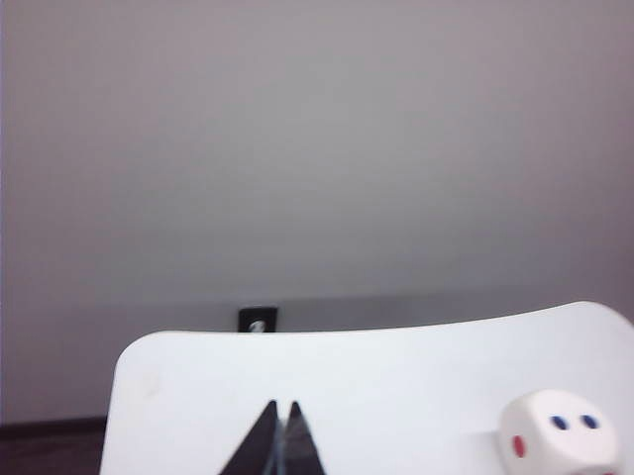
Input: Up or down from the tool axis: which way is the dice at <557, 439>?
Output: down
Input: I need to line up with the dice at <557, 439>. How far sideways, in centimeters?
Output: right by 21 cm
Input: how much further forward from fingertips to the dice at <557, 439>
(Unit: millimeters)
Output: 204 mm
